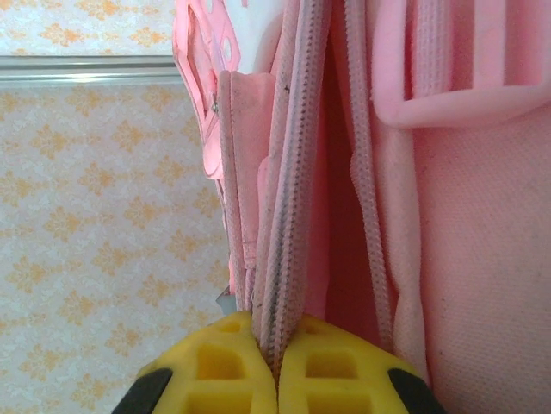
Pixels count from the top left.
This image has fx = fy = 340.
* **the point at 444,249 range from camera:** 7.6 cm
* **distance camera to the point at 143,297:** 59.7 cm
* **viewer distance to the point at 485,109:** 6.5 cm
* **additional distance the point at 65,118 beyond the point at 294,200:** 50.2 cm
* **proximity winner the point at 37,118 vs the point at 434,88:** The point at 434,88
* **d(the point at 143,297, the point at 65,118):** 34.0 cm
